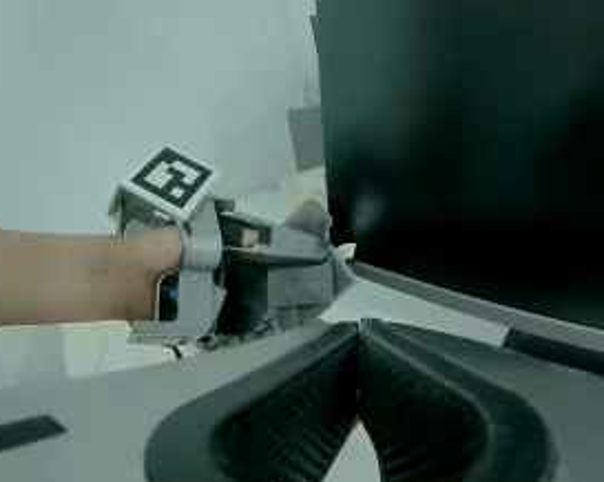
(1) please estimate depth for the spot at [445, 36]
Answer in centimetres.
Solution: Approx. 18.7 centimetres
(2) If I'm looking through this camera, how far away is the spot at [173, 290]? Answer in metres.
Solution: Approx. 0.268 metres
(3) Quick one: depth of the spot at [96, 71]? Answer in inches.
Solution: Approx. 27.7 inches
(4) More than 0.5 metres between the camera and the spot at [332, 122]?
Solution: No
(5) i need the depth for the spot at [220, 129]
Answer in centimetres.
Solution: Approx. 94.0 centimetres
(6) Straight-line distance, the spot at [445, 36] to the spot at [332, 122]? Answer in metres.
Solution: Approx. 0.132 metres
